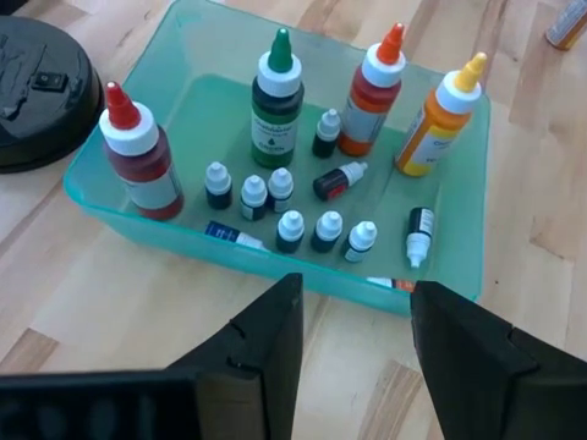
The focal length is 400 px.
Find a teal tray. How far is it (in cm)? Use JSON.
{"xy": [193, 72], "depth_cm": 34.4}
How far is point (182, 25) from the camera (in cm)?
30.2
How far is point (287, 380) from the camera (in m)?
0.08
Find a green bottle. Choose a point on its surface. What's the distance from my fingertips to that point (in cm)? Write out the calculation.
Where the fingertips would meet: at (362, 293), depth ≈ 11.0 cm
Green bottle: at (278, 87), depth ≈ 24.5 cm
Forward = object depth - fingertip depth = 24.5 - 11.0 = 13.5 cm
Right of the fingertips ≈ -4.0 cm
Down from the fingertips ≈ -10.4 cm
Total distance = √(forward² + right² + down²) = √(13.5² + (-4.0)² + (-10.4)²) = 17.5 cm
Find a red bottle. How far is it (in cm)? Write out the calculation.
Position in the image: (136, 139)
Opposite edges: (108, 159), (167, 142)
Span in the image = √((167 - 108)² + (159 - 142)²) = 61 px
Actual span ≈ 3.2 cm
Distance = focal length · actual span / span in the image = 400 · 3.2 / 61 = 21.0 cm
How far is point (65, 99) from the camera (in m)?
0.29
